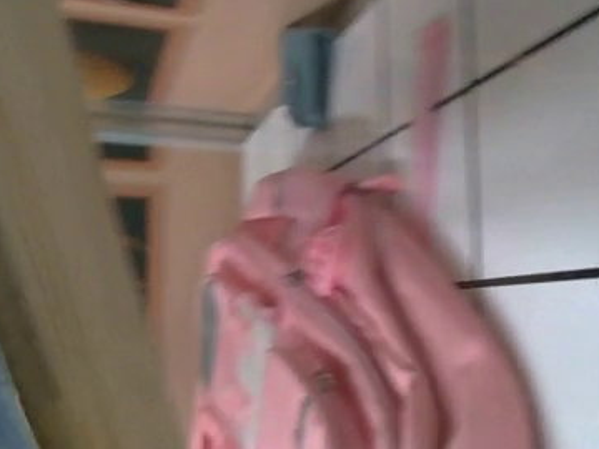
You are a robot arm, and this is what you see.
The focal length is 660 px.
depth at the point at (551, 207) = 27.2 cm
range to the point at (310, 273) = 40.3 cm
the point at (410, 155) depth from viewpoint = 39.6 cm
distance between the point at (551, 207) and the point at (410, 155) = 13.4 cm
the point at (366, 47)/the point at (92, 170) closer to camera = The point at (92, 170)
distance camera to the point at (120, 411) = 10.0 cm
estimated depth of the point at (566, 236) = 26.2 cm
